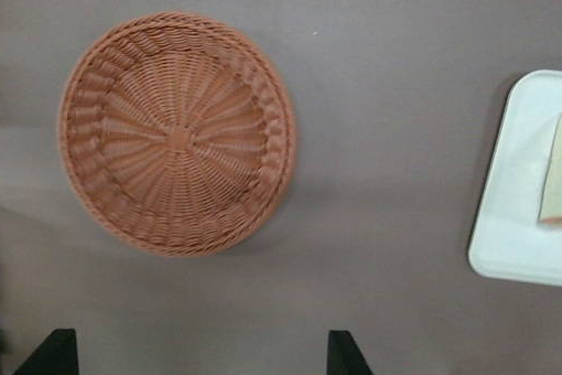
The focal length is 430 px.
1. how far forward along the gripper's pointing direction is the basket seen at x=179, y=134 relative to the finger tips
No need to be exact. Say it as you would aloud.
Forty-one centimetres.
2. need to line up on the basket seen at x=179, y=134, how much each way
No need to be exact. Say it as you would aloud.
Left by six centimetres, up by seven centimetres.
